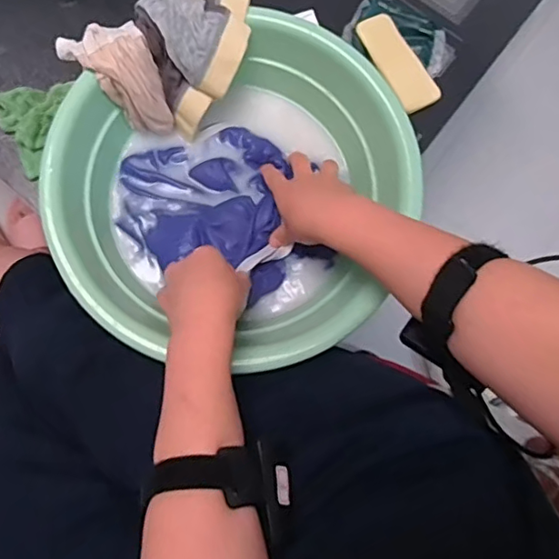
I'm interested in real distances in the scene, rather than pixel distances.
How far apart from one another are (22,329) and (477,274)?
1.647ft

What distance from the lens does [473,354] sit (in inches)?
15.44

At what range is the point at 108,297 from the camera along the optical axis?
1.663 feet

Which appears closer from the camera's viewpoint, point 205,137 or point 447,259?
point 447,259

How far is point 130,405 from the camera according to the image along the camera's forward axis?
531mm

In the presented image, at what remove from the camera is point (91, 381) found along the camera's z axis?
21.60 inches

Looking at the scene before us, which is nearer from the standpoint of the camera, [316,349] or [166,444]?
[166,444]

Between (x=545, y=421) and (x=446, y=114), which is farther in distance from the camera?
(x=446, y=114)

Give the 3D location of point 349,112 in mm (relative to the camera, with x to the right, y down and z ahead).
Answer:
(72, -179, 577)

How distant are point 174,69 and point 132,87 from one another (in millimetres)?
49

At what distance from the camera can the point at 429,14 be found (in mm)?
690

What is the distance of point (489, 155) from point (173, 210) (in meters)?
1.190

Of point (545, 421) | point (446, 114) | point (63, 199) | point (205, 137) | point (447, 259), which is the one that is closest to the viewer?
point (545, 421)

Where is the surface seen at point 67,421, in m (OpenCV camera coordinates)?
(-0.203, 0.129, 0.547)

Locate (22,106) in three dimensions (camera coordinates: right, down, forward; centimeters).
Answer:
(-29.9, -20.1, 60.5)

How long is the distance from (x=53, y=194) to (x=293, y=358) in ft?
0.858

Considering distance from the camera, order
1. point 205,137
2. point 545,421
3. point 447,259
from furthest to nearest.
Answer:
point 205,137 → point 447,259 → point 545,421

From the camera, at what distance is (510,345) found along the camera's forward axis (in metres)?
0.368

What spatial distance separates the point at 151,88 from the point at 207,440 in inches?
13.31

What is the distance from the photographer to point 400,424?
0.495 meters

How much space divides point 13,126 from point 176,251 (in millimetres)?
254

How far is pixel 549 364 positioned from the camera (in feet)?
1.160

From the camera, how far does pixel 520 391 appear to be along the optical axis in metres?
0.368
